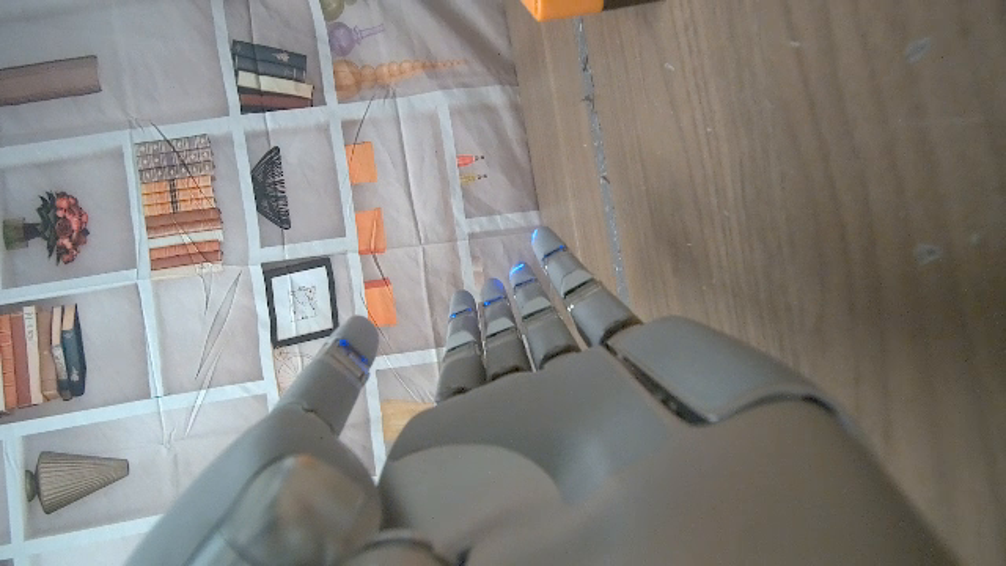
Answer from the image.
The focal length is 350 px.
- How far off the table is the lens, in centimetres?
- 11.2 cm
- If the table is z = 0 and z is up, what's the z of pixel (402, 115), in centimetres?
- 17.9 cm
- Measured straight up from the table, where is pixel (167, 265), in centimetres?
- 54.0 cm
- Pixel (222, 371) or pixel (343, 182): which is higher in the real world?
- pixel (222, 371)
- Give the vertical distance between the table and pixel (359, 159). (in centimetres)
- 25.2 cm
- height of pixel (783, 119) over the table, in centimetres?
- 0.0 cm
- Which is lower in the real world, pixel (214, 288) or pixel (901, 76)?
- pixel (901, 76)
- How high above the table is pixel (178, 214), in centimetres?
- 51.5 cm
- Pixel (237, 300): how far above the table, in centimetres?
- 45.2 cm
